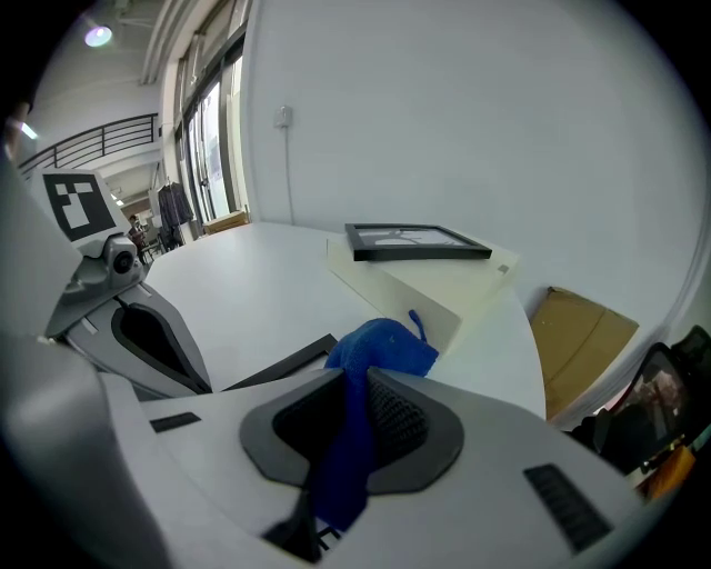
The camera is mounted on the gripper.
closest to lens, the spot at pixel (x=351, y=321) or the spot at pixel (x=231, y=261): The spot at pixel (x=351, y=321).
closest to lens, the blue cloth @ (x=382, y=345) or the spot at pixel (x=328, y=241): The blue cloth @ (x=382, y=345).
closest to lens, the spot at pixel (x=284, y=149) or the spot at pixel (x=224, y=179): The spot at pixel (x=284, y=149).
